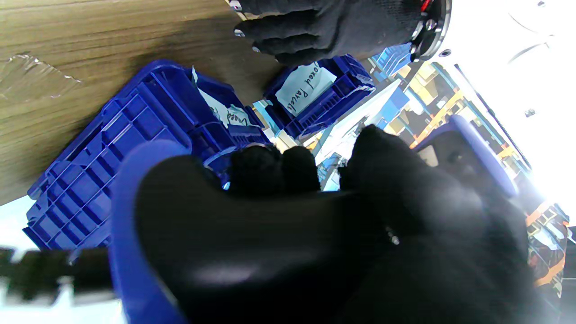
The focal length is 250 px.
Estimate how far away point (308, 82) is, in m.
0.539
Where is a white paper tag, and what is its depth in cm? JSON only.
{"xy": [311, 79], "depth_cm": 53.4}
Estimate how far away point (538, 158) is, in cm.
114.1
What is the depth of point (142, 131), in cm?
26.1
